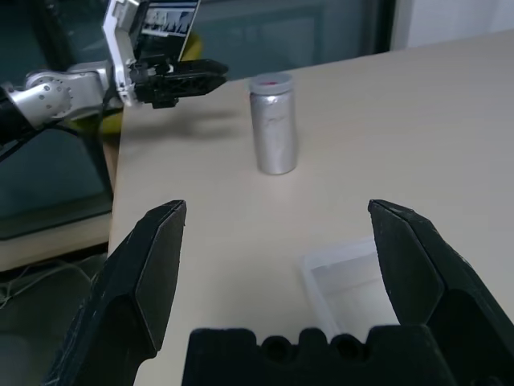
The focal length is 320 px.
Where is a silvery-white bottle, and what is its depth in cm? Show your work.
Location: (271, 96)
Opposite edges: (270, 73), (278, 173)
Apparent span = sqrt((278 - 270)**2 + (173 - 73)**2) = 100 px
Real span ~ 11.9 cm
Distance from the camera = focal length * real span / apparent span = 320 * 11.9 / 100 = 38.1 cm
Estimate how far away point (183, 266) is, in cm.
29.4
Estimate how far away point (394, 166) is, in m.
0.38
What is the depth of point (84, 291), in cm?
112.1
